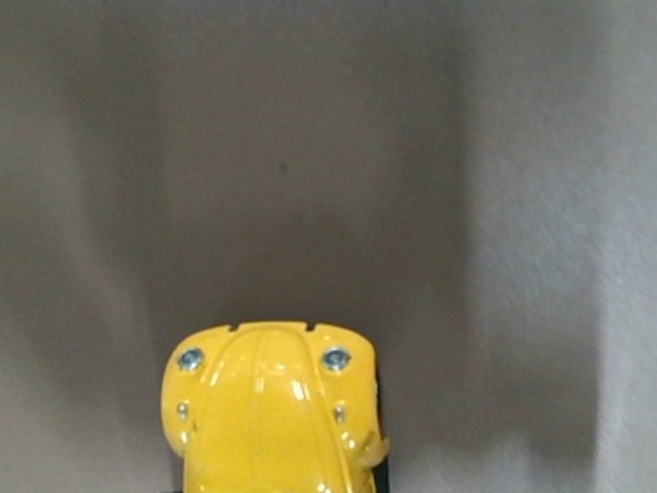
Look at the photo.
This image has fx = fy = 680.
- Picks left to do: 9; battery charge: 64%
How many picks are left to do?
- 9 picks
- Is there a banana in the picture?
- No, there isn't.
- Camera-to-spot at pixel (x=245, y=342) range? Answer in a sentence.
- The spot at pixel (x=245, y=342) appears at a camera distance of 0.138 meters.
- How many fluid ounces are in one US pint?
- 16 US fluid ounces
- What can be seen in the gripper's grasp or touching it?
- No gripper fingers are in view, so nothing can be seen being held or touched.
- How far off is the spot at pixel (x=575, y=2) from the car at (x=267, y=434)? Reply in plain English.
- Straight-line distance, the car at (x=267, y=434) to the spot at pixel (x=575, y=2): 0.101 meters.
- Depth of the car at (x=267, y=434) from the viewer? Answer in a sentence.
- The car at (x=267, y=434) has a depth from the camera of 0.131 meters.
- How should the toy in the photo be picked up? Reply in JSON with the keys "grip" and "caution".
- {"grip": "hold it gently by both sides of the body", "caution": "avoid scratching the shiny paint or letting it roll away"}
